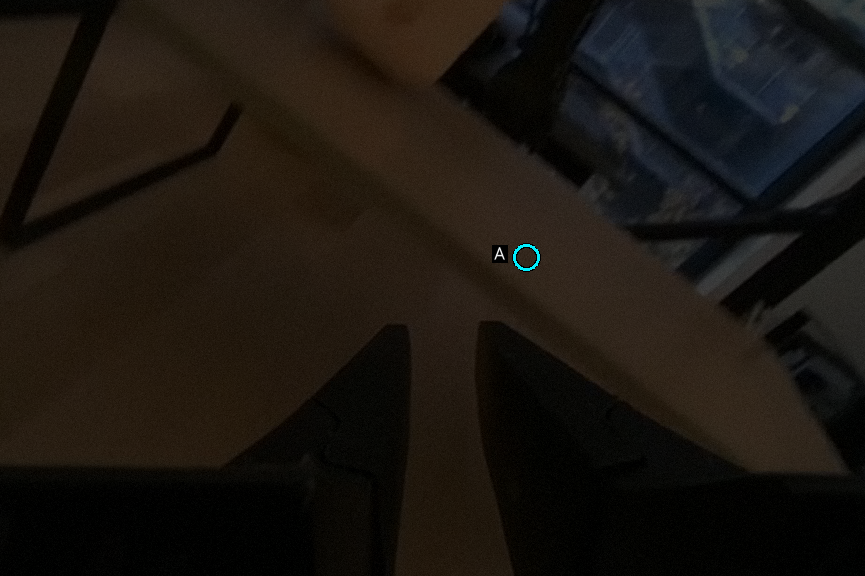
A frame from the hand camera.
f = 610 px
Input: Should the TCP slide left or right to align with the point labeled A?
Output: right
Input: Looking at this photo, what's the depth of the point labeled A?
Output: 25.9 cm
